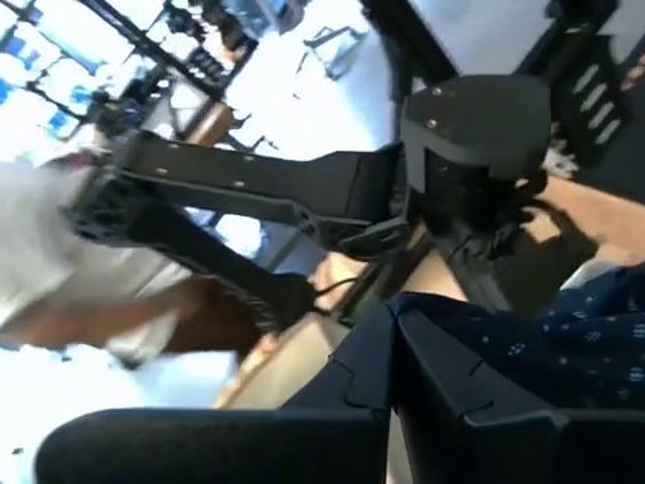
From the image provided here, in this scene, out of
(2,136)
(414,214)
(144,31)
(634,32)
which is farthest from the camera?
(2,136)

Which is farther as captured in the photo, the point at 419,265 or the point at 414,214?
the point at 419,265

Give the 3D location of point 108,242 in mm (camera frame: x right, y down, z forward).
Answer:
(-194, 1, 408)

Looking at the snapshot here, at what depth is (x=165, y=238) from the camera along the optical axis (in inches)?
16.93

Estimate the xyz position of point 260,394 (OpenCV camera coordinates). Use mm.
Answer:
(-65, 161, 461)

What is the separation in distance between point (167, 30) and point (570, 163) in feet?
8.852

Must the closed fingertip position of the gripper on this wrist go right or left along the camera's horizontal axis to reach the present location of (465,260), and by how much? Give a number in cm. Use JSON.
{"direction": "right", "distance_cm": 7.8}

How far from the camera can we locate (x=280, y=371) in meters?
0.455

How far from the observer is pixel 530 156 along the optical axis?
0.219 metres

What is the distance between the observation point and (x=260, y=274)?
525 mm

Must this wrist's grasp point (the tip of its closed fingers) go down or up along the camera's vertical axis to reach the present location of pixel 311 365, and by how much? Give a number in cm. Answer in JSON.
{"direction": "down", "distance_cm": 10.9}

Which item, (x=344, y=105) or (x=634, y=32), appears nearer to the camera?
(x=634, y=32)

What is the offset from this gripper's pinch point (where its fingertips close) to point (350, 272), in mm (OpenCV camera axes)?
(28, 28, 587)

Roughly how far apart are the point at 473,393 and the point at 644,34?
1958 mm

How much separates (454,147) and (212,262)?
0.321 meters

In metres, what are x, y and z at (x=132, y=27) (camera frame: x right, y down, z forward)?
(-1.116, -1.263, 2.636)

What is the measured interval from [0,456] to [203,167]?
4.067 meters

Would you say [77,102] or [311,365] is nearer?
[311,365]

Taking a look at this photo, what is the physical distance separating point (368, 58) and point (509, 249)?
2867 millimetres

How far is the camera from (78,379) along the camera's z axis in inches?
129.66

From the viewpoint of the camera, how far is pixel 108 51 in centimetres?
295.1

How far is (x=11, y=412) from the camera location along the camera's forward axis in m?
3.437

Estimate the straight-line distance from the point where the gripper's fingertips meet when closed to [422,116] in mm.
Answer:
161

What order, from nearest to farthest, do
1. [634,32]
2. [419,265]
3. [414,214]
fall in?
[414,214] → [419,265] → [634,32]

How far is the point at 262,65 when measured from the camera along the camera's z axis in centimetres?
311.6

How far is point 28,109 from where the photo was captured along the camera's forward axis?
3148mm

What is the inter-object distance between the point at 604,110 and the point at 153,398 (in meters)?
2.589
